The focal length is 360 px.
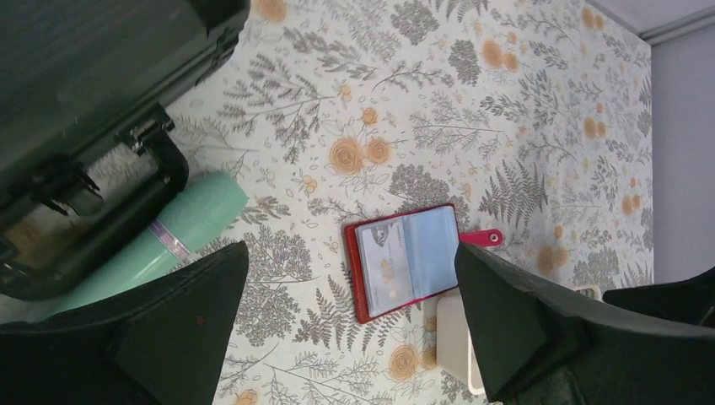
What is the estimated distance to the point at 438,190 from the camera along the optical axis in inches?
17.49

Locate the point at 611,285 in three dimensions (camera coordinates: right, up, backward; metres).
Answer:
(0.454, -0.142, -0.645)

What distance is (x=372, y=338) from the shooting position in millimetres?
388

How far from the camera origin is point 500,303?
0.105m

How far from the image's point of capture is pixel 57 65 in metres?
0.175

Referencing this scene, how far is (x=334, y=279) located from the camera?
1.207 feet

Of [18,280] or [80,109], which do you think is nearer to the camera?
[80,109]

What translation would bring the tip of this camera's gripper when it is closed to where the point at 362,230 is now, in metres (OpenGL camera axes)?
(0.006, -0.006, -0.226)

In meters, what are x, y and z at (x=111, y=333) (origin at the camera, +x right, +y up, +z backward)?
(-0.046, -0.024, -0.066)

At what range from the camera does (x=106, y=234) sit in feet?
0.831

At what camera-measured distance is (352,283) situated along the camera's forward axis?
37.8 cm

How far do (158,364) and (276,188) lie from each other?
0.877ft

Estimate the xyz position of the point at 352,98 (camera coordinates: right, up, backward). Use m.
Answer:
(-0.007, 0.116, -0.389)

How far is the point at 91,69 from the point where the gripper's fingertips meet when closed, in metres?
0.164

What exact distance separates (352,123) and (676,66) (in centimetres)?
78.9

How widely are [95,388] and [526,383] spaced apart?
0.093 meters

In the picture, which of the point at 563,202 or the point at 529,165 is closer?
the point at 529,165

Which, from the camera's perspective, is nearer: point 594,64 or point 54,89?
point 54,89

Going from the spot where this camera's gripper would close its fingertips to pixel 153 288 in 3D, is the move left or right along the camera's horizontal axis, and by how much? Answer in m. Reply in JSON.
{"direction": "left", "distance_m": 0.051}

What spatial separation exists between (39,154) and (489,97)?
1.591 ft

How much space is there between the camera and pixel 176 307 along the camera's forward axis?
0.090m

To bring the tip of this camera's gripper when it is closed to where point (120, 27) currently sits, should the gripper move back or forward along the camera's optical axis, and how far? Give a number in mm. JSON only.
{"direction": "forward", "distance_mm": 40}

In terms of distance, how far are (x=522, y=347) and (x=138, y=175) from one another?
11.65 inches

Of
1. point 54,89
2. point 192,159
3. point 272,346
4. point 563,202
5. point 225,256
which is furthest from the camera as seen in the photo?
point 563,202

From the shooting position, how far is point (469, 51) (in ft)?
1.593

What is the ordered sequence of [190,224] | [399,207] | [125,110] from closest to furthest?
[125,110]
[190,224]
[399,207]

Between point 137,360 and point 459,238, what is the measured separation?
41.6 cm
